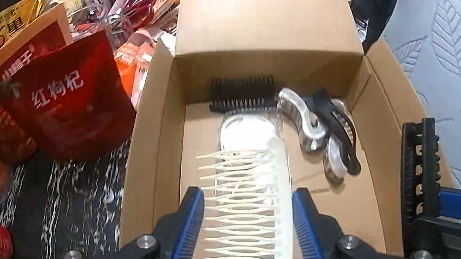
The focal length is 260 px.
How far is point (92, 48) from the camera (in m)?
0.212
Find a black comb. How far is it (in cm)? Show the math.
Position in the image: (252, 94)
Edges: (241, 78), (243, 112)
Apparent size = sqrt((243 - 241)^2 + (112 - 78)^2) = 34 px
Real size ≈ 4.4 cm
Distance from the camera = focal length * real size / apparent size = 260 * 4.4 / 34 = 33.6 cm
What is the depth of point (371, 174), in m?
0.292
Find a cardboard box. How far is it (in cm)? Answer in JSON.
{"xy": [263, 6], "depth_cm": 30.4}
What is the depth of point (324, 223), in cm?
9.0
